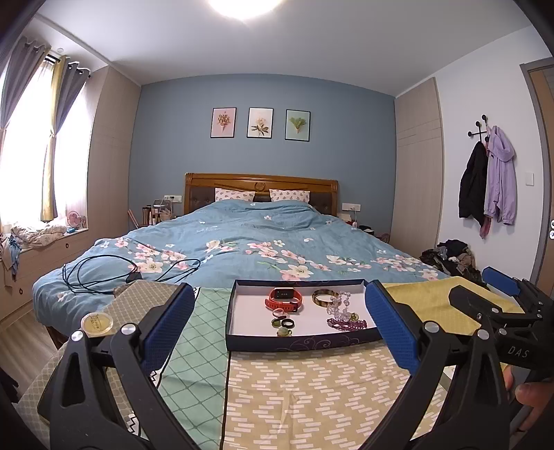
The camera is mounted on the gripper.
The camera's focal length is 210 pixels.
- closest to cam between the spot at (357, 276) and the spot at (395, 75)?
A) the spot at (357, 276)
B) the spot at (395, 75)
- A
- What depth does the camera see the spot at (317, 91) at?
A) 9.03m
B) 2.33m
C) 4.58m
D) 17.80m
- B
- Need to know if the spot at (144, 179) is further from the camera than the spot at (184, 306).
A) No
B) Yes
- B
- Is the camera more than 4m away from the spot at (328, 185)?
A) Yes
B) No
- B
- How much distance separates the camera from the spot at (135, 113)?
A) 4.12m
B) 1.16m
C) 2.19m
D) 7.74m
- C
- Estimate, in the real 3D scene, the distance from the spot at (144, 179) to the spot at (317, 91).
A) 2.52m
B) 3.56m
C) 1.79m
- A
